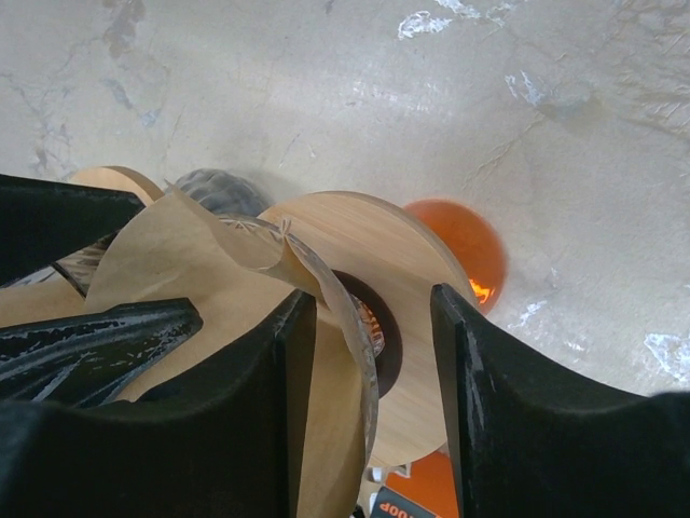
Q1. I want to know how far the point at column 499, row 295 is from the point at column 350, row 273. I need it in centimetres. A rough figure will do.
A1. About 16 centimetres.

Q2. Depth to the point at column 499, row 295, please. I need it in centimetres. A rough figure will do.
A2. About 30 centimetres.

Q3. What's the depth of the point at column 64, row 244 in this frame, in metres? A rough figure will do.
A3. About 0.17 metres.

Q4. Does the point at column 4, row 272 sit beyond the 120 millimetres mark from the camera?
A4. Yes.

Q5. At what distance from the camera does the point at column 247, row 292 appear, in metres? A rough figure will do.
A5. About 0.15 metres.

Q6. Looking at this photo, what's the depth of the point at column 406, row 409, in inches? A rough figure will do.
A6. About 7 inches.

